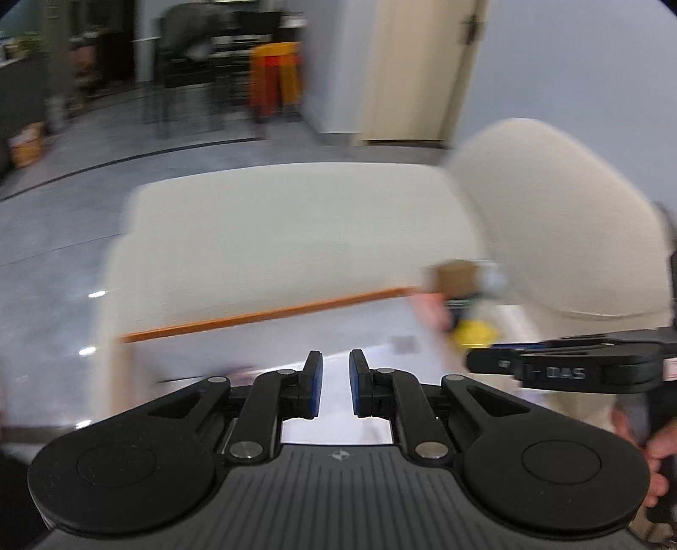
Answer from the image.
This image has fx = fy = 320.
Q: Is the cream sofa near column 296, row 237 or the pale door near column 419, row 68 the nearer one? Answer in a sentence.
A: Of the cream sofa near column 296, row 237 and the pale door near column 419, row 68, the camera is closer to the cream sofa.
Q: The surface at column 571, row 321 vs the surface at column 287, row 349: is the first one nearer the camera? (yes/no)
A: No.
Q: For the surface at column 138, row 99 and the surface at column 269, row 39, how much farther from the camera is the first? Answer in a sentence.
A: From the camera, the surface at column 138, row 99 is more distant than the surface at column 269, row 39 by 55.1 centimeters.
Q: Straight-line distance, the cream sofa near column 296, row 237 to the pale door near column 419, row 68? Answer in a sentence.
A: In the real scene, the cream sofa near column 296, row 237 and the pale door near column 419, row 68 are separated by 184.0 centimeters, point to point.
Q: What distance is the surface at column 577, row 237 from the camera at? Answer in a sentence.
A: The camera is separated from the surface at column 577, row 237 by 37.4 centimeters.
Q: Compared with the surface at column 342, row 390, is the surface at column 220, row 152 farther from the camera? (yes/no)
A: Yes.
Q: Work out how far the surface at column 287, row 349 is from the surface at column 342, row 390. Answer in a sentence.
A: As the crow flies, the surface at column 287, row 349 to the surface at column 342, row 390 is 7.3 centimeters.
